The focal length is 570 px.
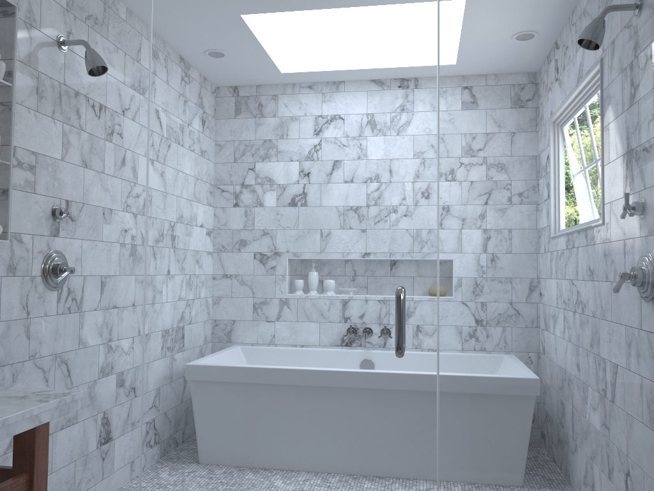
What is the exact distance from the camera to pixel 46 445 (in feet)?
4.71

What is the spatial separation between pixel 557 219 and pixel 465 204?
2.99 feet

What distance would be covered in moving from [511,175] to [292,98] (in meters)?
2.60

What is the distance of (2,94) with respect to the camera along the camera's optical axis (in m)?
4.97

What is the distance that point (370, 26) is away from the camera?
21.5 ft

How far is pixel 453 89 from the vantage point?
21.1 feet

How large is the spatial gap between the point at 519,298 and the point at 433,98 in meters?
2.44

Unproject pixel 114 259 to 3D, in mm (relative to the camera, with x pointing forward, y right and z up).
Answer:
(4855, -1826, -118)

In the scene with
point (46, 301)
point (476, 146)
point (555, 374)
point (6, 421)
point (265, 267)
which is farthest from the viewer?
point (476, 146)

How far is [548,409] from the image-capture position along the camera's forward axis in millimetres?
5017

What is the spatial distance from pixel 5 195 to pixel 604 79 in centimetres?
529

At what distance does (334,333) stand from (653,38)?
381 cm

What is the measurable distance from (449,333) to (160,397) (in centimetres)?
269

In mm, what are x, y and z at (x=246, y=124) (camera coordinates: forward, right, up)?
(6485, -918, 1386)

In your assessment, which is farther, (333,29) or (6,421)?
(333,29)

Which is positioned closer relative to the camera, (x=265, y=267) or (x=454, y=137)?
(x=265, y=267)

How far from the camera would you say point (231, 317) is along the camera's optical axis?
5.65 metres

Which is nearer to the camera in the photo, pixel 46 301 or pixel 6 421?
pixel 6 421

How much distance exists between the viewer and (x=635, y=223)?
4.45 m

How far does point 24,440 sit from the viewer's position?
1.40m

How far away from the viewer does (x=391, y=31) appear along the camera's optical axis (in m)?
6.50

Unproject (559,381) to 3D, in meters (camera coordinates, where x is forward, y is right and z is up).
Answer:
(4.85, 1.99, -1.17)

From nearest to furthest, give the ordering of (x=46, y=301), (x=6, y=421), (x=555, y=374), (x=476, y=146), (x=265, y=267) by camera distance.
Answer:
(x=6, y=421), (x=46, y=301), (x=555, y=374), (x=265, y=267), (x=476, y=146)
